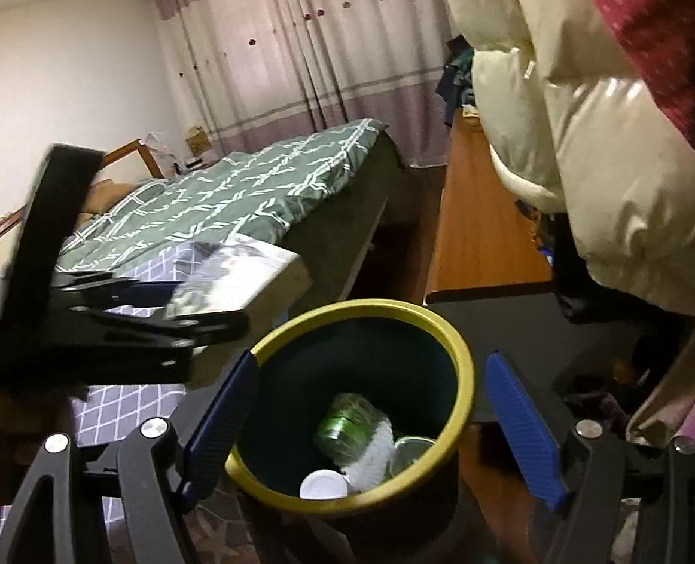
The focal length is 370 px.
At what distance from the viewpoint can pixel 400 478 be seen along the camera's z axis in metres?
0.215

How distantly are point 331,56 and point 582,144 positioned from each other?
2.898m

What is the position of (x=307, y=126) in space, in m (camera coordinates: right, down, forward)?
(-0.347, -1.294, 2.881)

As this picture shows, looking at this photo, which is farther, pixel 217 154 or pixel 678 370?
pixel 217 154

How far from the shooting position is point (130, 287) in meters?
0.227

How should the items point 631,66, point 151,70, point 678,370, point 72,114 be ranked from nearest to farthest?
point 631,66 → point 678,370 → point 72,114 → point 151,70

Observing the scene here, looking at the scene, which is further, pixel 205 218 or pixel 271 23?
pixel 271 23

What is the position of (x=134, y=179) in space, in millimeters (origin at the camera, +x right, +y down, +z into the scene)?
(-1800, -824, 2621)

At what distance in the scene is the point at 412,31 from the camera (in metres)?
2.219

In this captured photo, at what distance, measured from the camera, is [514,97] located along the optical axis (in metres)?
0.211

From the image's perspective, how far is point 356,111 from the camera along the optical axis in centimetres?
267.9

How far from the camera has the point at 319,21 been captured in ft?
7.678

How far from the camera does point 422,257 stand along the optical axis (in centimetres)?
182.7

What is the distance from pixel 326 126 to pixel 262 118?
60.4cm

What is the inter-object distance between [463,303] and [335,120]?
8.562ft

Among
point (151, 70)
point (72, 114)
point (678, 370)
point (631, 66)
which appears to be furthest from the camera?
point (151, 70)

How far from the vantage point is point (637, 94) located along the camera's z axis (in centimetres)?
11.7

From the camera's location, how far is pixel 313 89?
106.04 inches

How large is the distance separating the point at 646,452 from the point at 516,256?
568 mm

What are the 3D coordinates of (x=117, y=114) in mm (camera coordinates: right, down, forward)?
(-2024, -1402, 2483)

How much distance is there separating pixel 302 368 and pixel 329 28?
2.841 meters

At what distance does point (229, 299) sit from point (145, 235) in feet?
4.919

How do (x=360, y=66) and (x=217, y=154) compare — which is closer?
(x=360, y=66)
